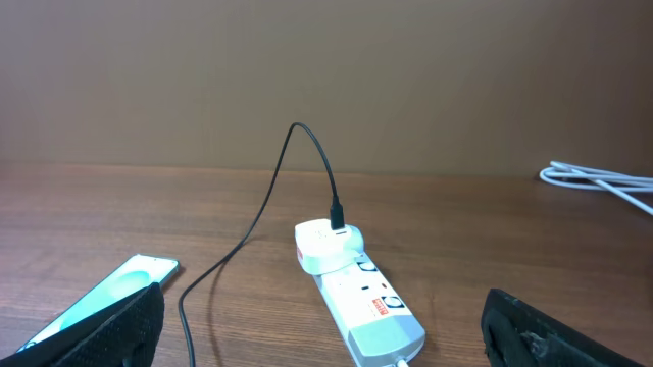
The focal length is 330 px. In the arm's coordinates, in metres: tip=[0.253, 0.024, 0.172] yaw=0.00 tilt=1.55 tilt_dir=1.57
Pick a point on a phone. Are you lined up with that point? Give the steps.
Phone: pixel (146, 269)
Going straight down, the gripper lands: below the image
Offset right in the image ≈ -0.208 m
Offset up in the image ≈ 0.228 m
Image right, in the arm's axes = (cos(yaw), sin(yaw)) = (cos(0.00), sin(0.00)) = (1.000, 0.000)
Image up, in the arm's axes = (-sin(yaw), cos(yaw)) = (0.000, 1.000)
Move = offset right × image right + offset up × image up = -0.208 × (1.000, 0.000) + 0.228 × (0.000, 1.000) = (-0.208, 0.228) m
Goal = tip + move = (0.253, 0.024) + (-0.208, 0.228) = (0.045, 0.252) m
Distance to move = √((-0.208)² + 0.228²) = 0.309 m
Lined up (within 0.02 m)? 0.309 ≥ 0.02, so no
